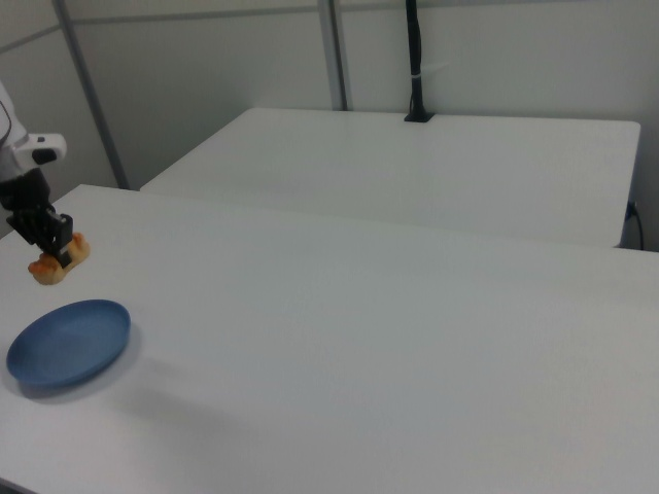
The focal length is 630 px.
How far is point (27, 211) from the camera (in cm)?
99.6
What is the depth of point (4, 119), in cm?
86.5
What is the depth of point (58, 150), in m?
0.945
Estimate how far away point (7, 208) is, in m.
0.965
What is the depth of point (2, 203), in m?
0.965
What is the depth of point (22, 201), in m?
0.957
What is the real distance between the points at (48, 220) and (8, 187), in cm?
7.8
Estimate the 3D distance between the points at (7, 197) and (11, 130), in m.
0.104
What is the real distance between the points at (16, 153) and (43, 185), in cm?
7.3
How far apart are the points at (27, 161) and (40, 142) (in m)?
0.035
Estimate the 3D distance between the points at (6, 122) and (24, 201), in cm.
13.7
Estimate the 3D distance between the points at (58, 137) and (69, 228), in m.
0.146
